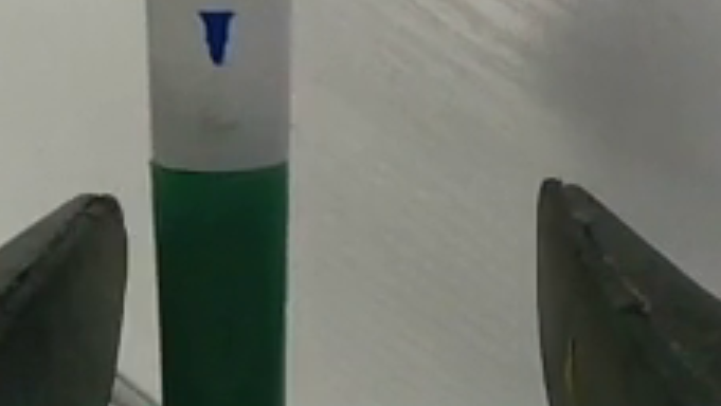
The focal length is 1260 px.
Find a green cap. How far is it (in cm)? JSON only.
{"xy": [220, 223], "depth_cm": 11.7}
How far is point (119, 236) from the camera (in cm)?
14.9
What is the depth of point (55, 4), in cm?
24.7
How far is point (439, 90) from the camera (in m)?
0.210
